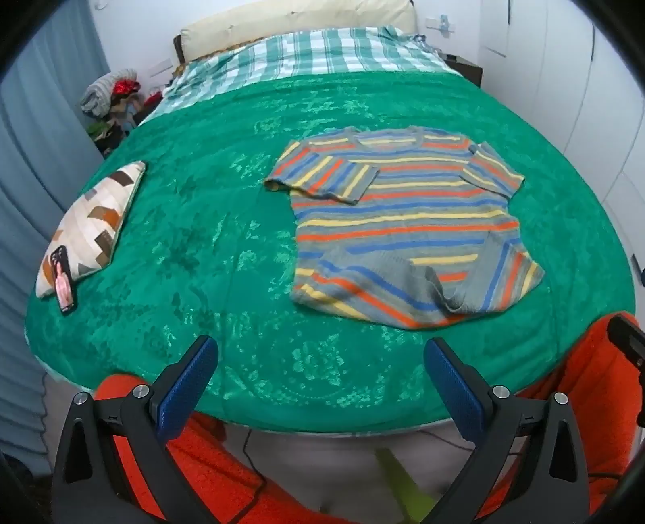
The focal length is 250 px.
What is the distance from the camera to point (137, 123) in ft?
4.103

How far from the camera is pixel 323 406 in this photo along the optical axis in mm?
210

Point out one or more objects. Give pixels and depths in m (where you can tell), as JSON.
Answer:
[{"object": "patterned cushion", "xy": [93, 225]}, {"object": "phone", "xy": [63, 279]}, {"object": "checked sheet", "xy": [315, 53], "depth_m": 0.959}, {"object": "orange rug", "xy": [226, 475]}, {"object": "small striped T-shirt", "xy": [403, 217], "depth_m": 0.306}, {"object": "green bedspread", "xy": [201, 241], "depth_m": 0.325}]

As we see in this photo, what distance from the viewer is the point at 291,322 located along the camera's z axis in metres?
0.253

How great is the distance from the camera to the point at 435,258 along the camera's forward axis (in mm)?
268

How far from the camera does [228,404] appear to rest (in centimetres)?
21.5

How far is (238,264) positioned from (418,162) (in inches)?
12.76

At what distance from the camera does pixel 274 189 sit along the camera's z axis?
0.368 metres

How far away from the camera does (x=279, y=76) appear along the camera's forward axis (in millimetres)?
845

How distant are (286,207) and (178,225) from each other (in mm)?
182

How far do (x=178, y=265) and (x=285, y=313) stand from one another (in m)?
0.177

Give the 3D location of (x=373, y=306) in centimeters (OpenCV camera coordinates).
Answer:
(5.5, 4.1, 24.7)

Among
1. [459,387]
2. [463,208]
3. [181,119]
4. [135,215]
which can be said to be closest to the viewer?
[459,387]

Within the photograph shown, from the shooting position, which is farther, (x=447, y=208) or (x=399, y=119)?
(x=399, y=119)

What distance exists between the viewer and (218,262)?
0.301 metres

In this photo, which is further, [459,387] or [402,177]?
[402,177]

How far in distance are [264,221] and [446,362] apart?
295mm

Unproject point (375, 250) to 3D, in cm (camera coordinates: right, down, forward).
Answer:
(6.4, -1.8, 28.4)
